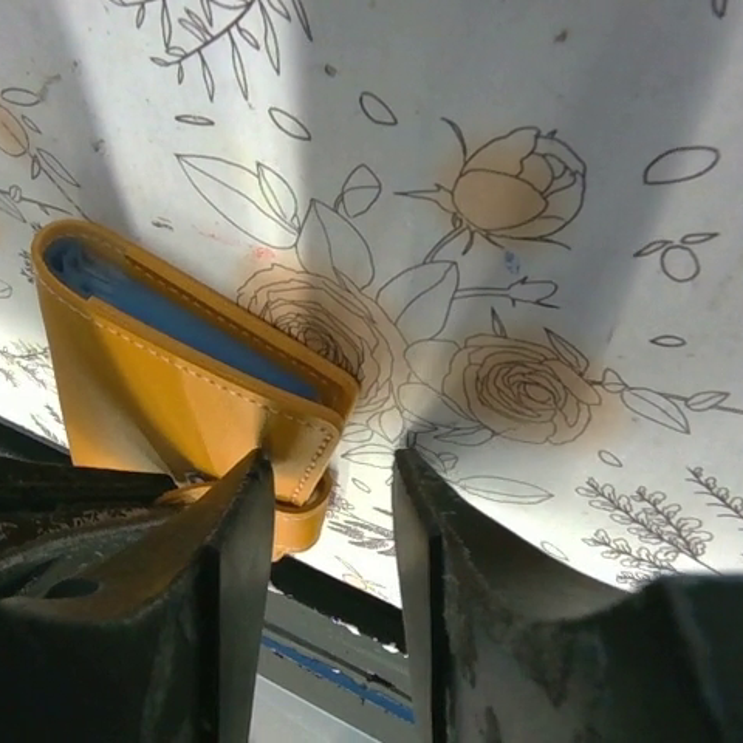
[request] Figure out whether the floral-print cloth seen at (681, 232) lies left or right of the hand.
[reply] Confirmed: right.
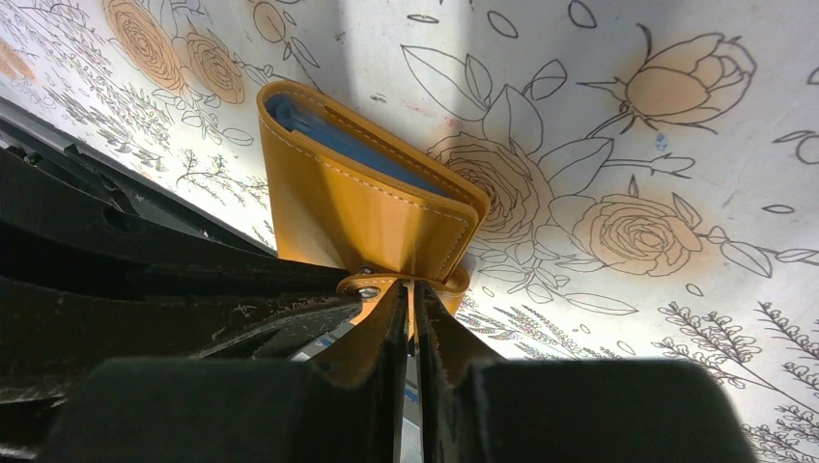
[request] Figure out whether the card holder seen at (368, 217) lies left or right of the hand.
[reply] Confirmed: left.
